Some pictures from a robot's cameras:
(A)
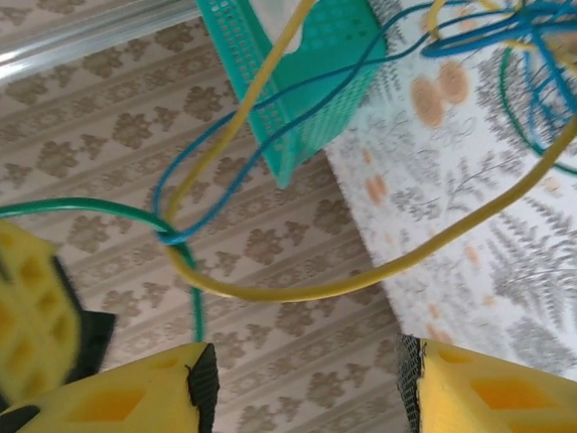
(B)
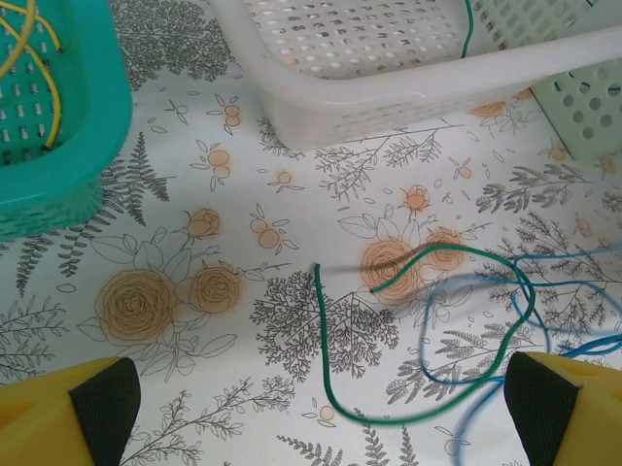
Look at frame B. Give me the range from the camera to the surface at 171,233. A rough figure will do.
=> I'd estimate 0.22 metres.
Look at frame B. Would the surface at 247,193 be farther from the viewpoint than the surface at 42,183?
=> Yes.
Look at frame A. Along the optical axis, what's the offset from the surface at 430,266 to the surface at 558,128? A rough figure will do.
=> Something like -0.23 metres.
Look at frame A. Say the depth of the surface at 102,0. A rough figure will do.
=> The surface at 102,0 sits about 0.65 metres away.
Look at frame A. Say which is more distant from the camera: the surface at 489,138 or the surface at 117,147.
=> The surface at 117,147 lies farther out.
